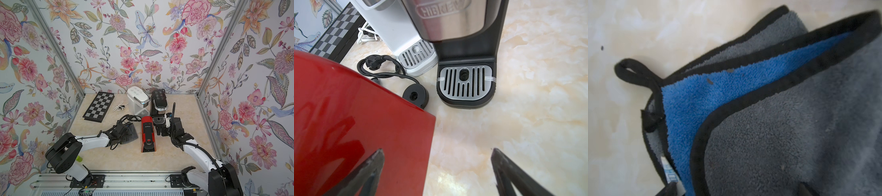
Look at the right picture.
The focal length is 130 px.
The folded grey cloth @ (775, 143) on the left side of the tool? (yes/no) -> No.
